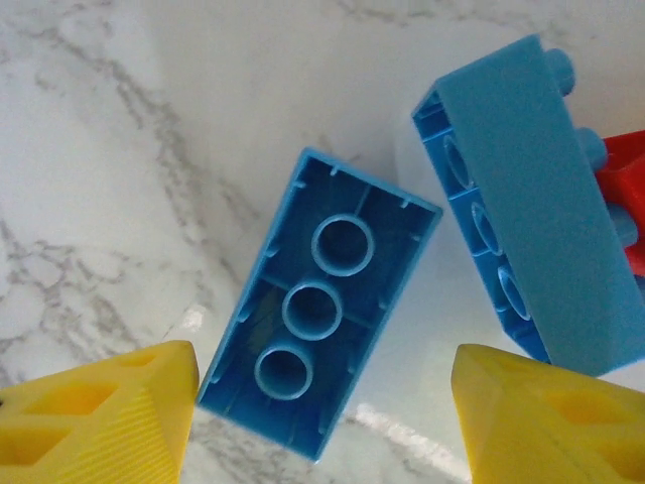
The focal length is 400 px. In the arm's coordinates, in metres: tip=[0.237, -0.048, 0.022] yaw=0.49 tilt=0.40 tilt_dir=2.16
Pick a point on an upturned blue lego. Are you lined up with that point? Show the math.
Upturned blue lego: at (323, 304)
Where the gripper would land: (325, 363)
Error right in the picture: about -0.001 m
Error up in the picture: about 0.015 m
Picture right, in the arm's axes = (cos(yaw), sin(yaw)) = (cos(0.49), sin(0.49)) = (0.882, 0.471)
Picture up, in the arm's axes = (-sin(yaw), cos(yaw)) = (-0.471, 0.882)
Move = error right * picture right + error up * picture up = -0.001 * (0.882, 0.471) + 0.015 * (-0.471, 0.882) = (-0.008, 0.013) m
Target = tip + move = (0.237, -0.048) + (-0.008, 0.013) = (0.229, -0.035) m
Length of the move = sqrt((-0.008)^2 + 0.013^2) = 0.015 m
Lined up (within 0.02 m)? 0.015 < 0.02, so yes
